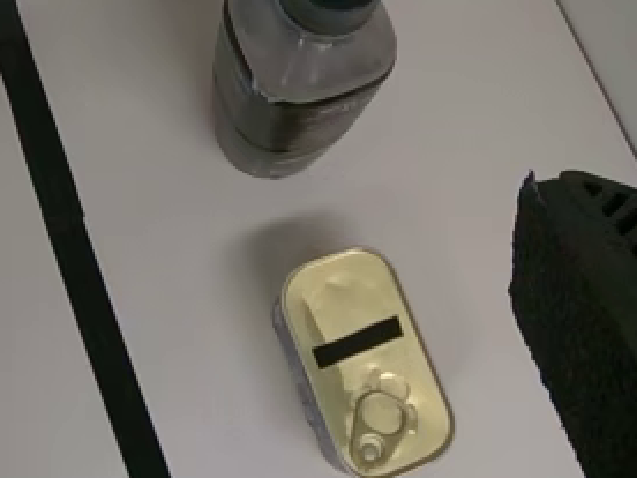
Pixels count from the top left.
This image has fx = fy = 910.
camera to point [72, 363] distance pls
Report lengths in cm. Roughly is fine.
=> 44 cm.
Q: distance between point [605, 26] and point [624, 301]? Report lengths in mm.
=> 463 mm.
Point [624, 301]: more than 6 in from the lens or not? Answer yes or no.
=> No.
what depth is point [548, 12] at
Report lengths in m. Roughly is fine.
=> 0.54 m.
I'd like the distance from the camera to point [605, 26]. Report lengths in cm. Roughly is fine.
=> 51 cm.
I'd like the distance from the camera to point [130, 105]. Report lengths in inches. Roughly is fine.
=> 19 in.
